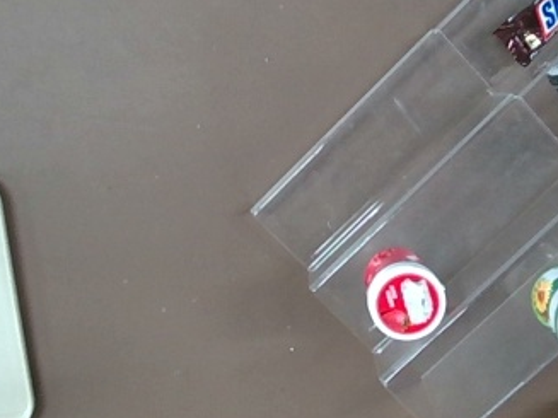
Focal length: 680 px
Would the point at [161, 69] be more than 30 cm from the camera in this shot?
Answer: Yes
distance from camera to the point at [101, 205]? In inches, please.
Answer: 25.2 in
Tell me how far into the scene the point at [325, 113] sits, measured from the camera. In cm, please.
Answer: 60.6 cm
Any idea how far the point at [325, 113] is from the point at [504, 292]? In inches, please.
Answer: 9.1 in
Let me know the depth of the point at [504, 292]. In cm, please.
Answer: 60.3 cm
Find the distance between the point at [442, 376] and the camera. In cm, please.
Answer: 60.5 cm
